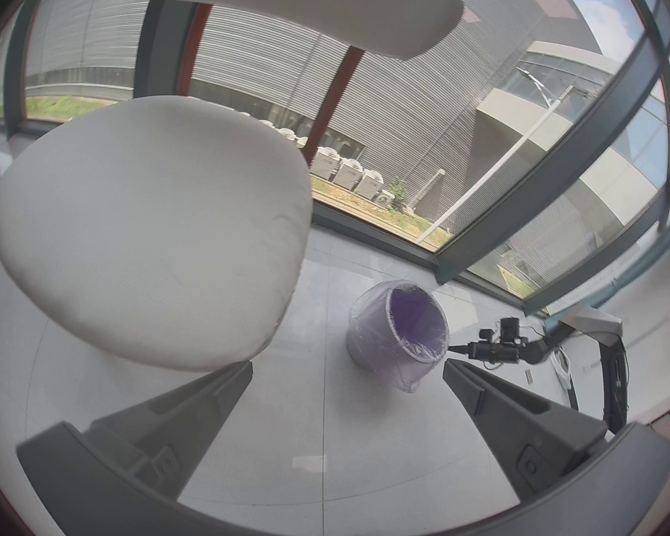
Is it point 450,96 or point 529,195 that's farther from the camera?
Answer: Point 529,195.
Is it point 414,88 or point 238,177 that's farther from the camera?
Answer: Point 414,88.
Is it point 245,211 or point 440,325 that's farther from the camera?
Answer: Point 440,325.
